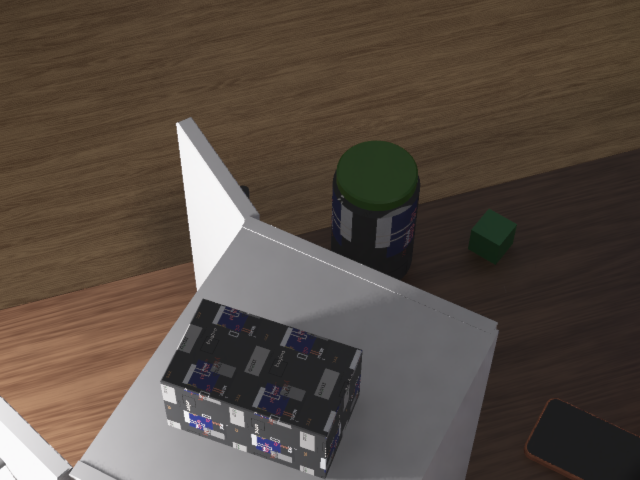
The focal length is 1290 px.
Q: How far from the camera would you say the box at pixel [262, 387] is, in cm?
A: About 86 centimeters
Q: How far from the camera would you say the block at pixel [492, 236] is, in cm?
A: About 132 centimeters
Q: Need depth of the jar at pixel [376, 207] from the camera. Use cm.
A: About 121 centimeters
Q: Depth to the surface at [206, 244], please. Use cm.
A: About 117 centimeters
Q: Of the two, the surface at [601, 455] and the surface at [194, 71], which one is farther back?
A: The surface at [194, 71]
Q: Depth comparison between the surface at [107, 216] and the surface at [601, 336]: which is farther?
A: The surface at [107, 216]
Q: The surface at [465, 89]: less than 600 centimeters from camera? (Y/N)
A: Y
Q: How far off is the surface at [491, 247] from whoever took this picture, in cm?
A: About 133 centimeters
